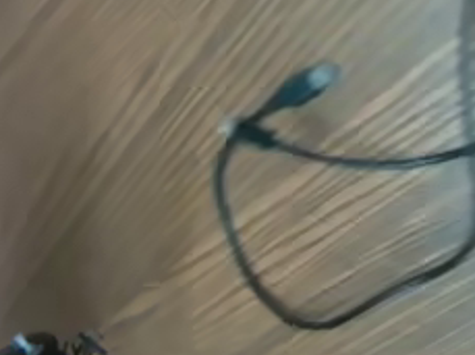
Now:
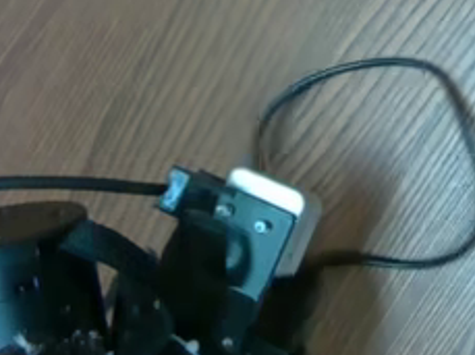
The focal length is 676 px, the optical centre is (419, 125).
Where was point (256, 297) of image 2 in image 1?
moved
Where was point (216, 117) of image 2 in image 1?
out of view
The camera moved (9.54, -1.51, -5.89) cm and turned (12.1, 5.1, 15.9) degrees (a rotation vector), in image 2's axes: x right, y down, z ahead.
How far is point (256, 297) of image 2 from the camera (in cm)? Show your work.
Match in image 1: it moved, so can't triangulate
Depth ≈ 29.5 cm
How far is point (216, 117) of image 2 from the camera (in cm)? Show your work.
Match in image 1: out of view, so can't triangulate
Depth ≈ 43.7 cm
